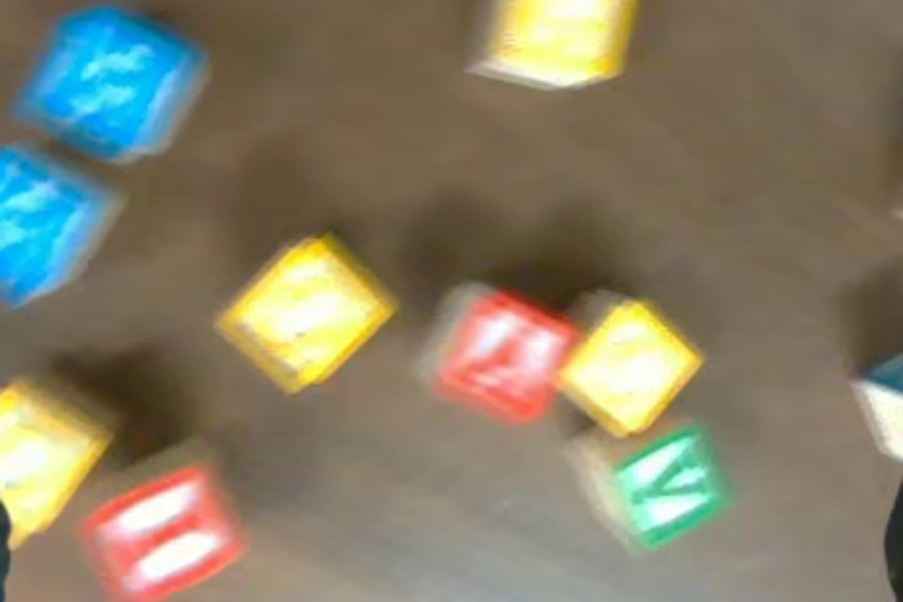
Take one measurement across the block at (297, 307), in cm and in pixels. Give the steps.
Physical span ≈ 3.4 cm
Edges: (262, 271), (348, 358)
Span in pixels = √((348 − 262)² + (358 − 271)²) = 122 px
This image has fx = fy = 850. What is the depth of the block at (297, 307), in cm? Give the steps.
Depth = focal length × physical span ÷ span in pixels = 850 × 3.4 ÷ 122 = 23.7 cm
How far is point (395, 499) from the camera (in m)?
0.272
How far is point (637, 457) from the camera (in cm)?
25.3
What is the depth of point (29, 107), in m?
0.248
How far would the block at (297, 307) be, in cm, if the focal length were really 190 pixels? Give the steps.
Depth = focal length × physical span ÷ span in pixels = 190 × 3.4 ÷ 122 = 5.3 cm
